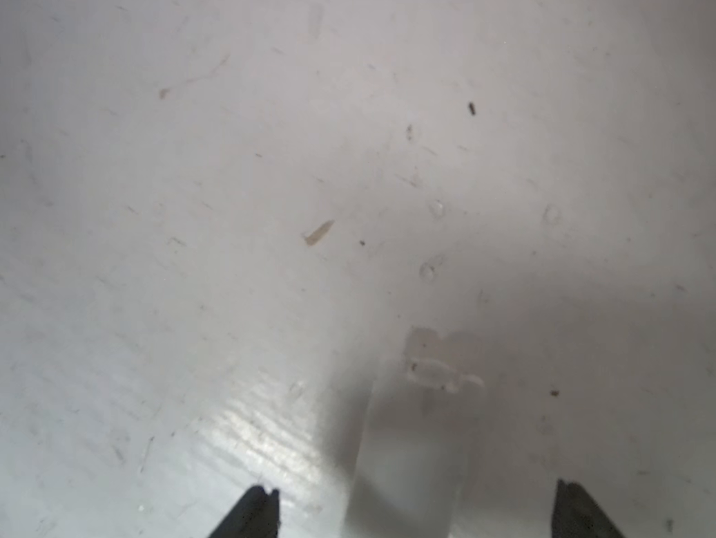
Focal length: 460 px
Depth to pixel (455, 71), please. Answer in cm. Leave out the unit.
10.7

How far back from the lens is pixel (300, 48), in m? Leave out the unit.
0.113

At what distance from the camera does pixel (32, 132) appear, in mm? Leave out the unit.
127

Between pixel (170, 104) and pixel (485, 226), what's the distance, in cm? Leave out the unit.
8.2

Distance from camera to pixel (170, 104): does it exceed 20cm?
Nope

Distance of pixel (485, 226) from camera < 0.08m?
Nope

